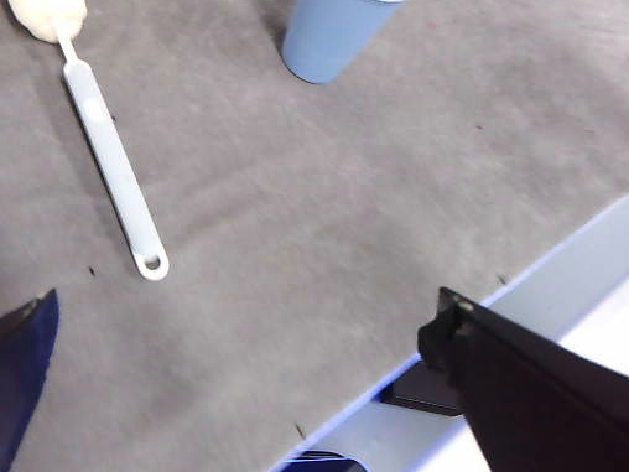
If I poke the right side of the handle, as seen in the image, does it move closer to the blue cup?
no

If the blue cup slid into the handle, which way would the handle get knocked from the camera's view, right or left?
left

